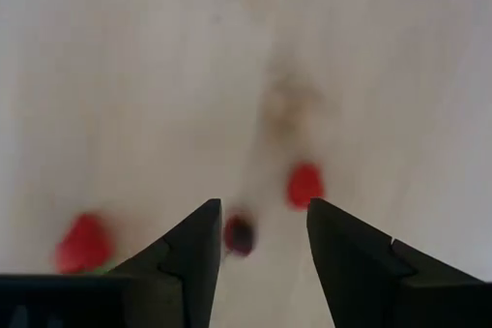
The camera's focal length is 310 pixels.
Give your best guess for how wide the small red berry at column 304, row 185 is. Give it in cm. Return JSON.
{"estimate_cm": 2.4}
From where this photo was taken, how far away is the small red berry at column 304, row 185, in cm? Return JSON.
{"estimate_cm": 20.1}
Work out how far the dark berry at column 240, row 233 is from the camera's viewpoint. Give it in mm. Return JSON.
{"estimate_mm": 210}
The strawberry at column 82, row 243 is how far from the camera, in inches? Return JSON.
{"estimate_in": 8.2}
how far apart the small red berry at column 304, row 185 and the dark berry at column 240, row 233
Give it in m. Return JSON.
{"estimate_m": 0.054}
